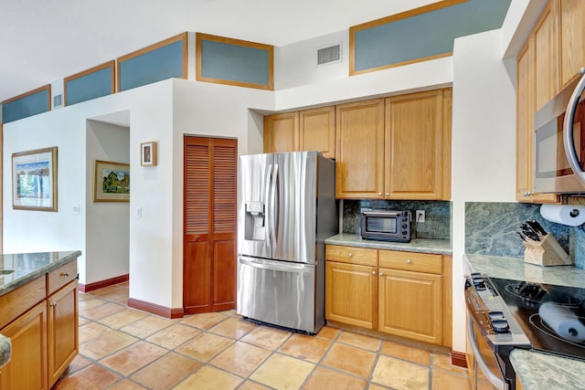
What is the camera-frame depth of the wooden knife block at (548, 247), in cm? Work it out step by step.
Edge pixels: (524, 260), (572, 260)
Physical span across the view ≈ 30.6 cm
Apparent span = 572 − 524 = 48 px
Focal length ≈ 290 px
Distance from the camera = focal length × physical span / apparent span = 290 × 30.6 / 48 = 184.9 cm
